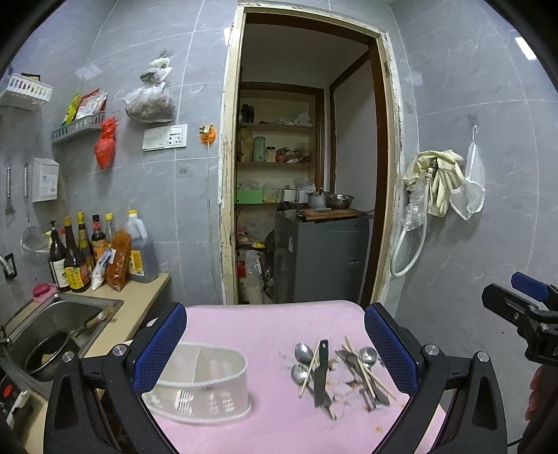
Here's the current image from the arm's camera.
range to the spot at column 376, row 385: 30.6 cm
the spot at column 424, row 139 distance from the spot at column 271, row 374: 105.0 cm
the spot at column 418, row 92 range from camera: 65.5 cm
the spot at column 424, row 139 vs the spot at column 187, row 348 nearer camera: the spot at column 187, row 348
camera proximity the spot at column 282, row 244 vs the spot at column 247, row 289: the spot at column 282, row 244
